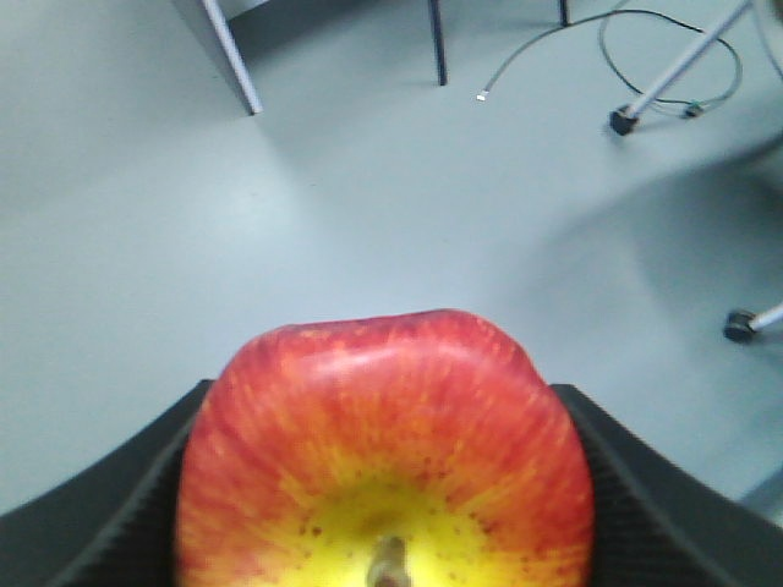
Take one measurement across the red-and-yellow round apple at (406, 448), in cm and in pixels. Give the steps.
Real size ~ 6.1 cm
Endpoints: (187, 448), (580, 448)
Size in pixels = 580 - 187 = 393 px
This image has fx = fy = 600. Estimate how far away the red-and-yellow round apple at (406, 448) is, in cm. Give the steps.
Distance from the camera = focal length * real size / size in pixels = 600 * 6.1 / 393 = 9.3 cm
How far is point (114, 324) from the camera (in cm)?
125.4
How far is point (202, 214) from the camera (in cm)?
134.2
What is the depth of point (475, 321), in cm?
10.7
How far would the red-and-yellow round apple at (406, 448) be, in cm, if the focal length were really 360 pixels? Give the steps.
Distance from the camera = focal length * real size / size in pixels = 360 * 6.1 / 393 = 5.6 cm
